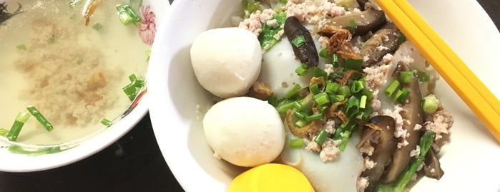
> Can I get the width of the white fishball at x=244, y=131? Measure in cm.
about 3.1 centimeters
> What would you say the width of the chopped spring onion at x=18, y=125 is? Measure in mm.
about 4 millimeters
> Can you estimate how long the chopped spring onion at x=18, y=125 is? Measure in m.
about 0.014 meters
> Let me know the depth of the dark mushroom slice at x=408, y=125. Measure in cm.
about 25.7 centimeters
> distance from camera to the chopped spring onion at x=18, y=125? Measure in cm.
about 29.2 centimeters
